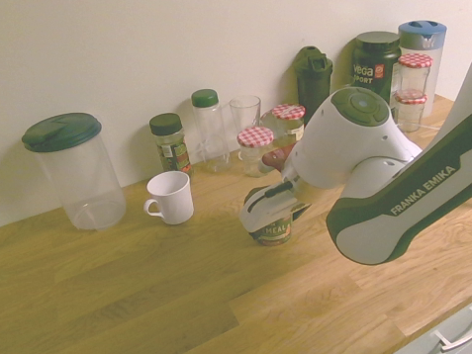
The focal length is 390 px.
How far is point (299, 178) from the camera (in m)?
0.54
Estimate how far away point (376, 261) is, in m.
0.45
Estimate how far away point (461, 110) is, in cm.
33.3
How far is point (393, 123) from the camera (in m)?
0.47
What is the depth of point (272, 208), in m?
0.56
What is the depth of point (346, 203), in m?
0.43
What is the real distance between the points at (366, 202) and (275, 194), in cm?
17.1
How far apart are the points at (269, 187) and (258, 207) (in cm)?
3.5
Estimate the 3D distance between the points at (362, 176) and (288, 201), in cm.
14.1
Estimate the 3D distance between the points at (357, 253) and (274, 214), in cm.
18.1
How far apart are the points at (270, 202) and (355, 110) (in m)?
0.18
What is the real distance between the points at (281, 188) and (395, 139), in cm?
17.3
